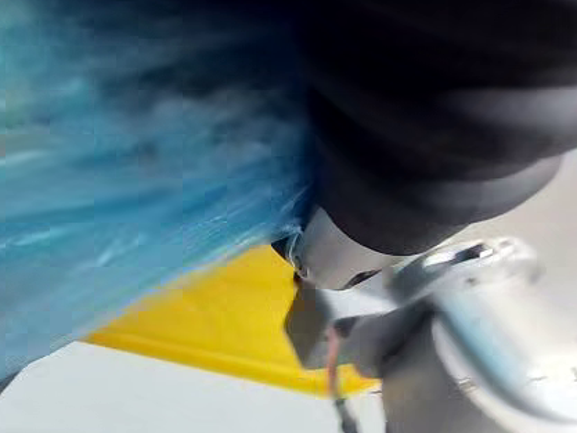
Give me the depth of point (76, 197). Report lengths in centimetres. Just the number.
8.6
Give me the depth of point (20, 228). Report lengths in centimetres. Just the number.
8.4
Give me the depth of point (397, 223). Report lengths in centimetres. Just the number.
8.4
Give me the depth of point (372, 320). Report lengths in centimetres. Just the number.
11.8
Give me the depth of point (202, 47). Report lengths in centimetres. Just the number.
8.4
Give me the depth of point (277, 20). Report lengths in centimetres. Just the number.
8.1
